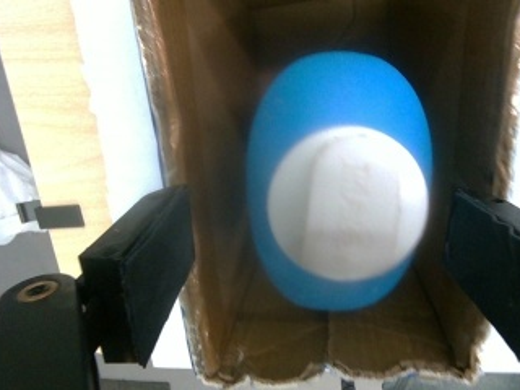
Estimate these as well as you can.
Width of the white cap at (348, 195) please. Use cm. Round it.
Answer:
~3 cm
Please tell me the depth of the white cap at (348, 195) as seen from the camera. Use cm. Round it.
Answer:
~7 cm
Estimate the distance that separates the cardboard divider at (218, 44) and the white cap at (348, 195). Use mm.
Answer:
~111 mm
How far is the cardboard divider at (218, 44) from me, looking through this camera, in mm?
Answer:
~153 mm
